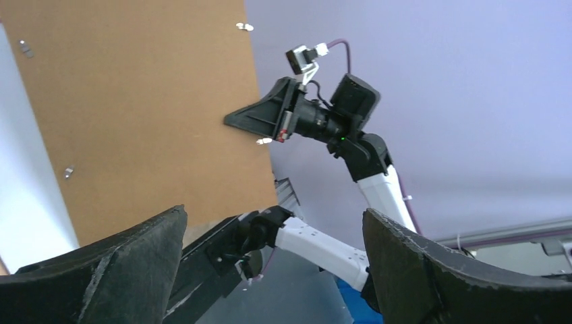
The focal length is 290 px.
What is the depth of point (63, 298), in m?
0.064
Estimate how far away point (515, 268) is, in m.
0.676
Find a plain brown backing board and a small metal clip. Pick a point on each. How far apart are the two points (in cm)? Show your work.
Plain brown backing board: pixel (137, 72), depth ≈ 40.9 cm
Small metal clip: pixel (24, 47), depth ≈ 39.4 cm
Offset across the image ≈ 15.1 cm
Depth offset = 40.9 − 39.4 = 1.5 cm
Straight-line distance = √(offset across the image² + depth offset²) = √(15.1² + 1.5²) = 15.2 cm
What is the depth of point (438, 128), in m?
0.688
